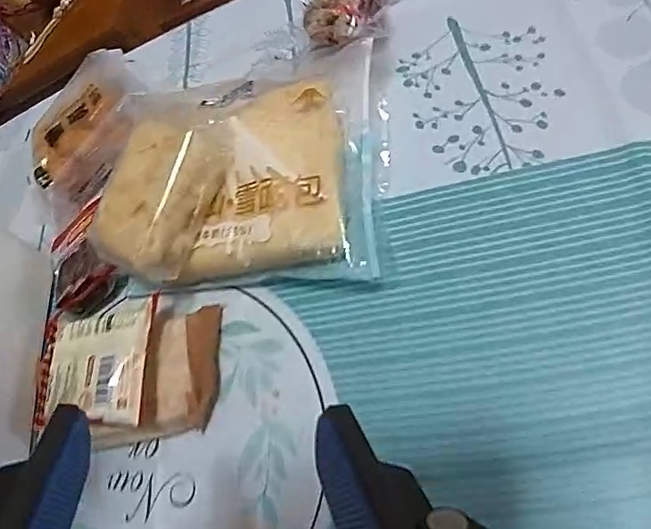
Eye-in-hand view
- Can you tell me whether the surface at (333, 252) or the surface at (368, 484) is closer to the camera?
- the surface at (368, 484)
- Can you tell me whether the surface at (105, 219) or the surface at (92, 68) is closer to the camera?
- the surface at (105, 219)
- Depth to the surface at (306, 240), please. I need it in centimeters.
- 24.0 cm
